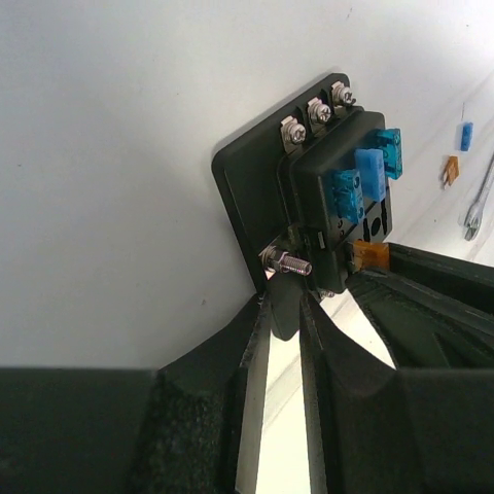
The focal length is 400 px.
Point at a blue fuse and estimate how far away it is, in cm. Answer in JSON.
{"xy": [369, 160], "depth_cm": 12.9}
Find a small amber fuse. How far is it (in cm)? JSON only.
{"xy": [369, 254], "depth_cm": 14.1}
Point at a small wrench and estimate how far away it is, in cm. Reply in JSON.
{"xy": [472, 221], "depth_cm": 36.1}
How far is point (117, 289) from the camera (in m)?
0.097
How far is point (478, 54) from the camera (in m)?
0.269
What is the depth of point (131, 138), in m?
0.090
